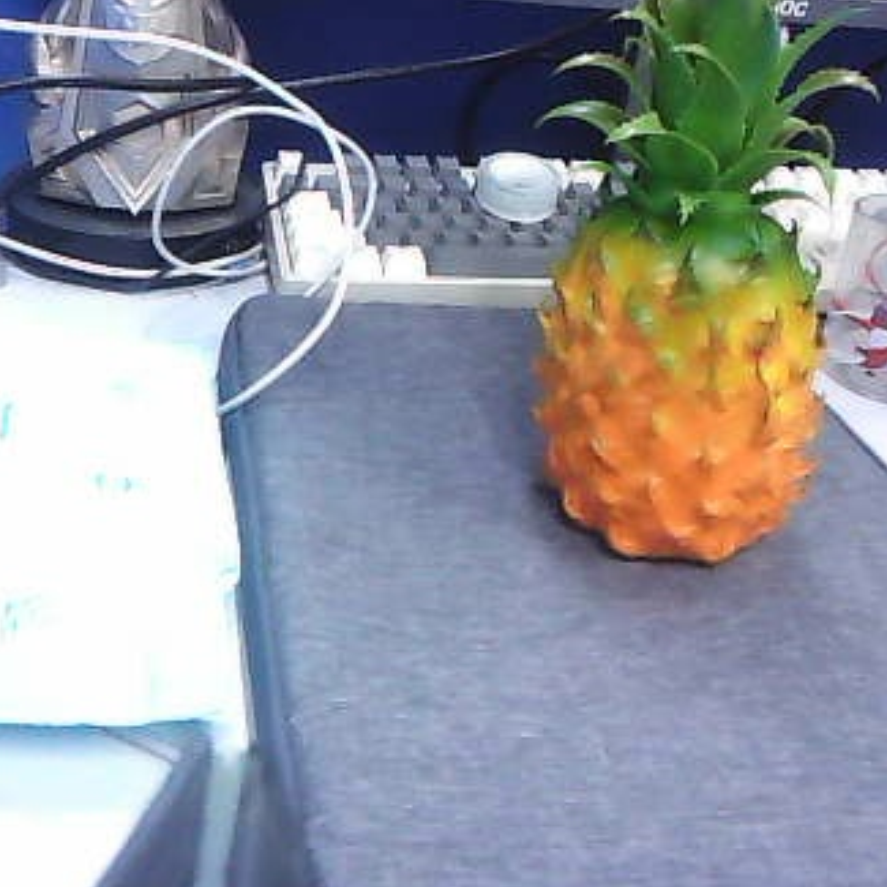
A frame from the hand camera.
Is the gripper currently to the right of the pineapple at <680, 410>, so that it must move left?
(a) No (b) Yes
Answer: a
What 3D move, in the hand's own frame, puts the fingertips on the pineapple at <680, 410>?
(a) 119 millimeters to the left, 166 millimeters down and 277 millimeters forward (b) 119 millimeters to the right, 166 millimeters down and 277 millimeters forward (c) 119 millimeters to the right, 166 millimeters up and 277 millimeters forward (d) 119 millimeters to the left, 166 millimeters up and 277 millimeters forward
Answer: b
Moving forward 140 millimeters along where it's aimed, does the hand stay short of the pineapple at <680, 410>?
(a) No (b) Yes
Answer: b
